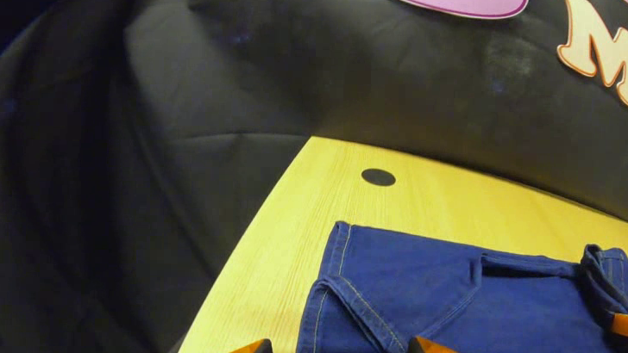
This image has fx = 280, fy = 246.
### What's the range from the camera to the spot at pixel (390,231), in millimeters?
The camera is 293 millimeters from the spot at pixel (390,231).

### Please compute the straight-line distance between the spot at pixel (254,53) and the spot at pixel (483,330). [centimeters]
roughly 55.8 centimeters

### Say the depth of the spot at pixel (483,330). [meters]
The camera is 0.165 meters from the spot at pixel (483,330).

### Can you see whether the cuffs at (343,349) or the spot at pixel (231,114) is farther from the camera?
The farther one is the spot at pixel (231,114).

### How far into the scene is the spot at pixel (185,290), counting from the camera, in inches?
Roughly 24.8 inches.

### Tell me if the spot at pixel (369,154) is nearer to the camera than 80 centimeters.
yes

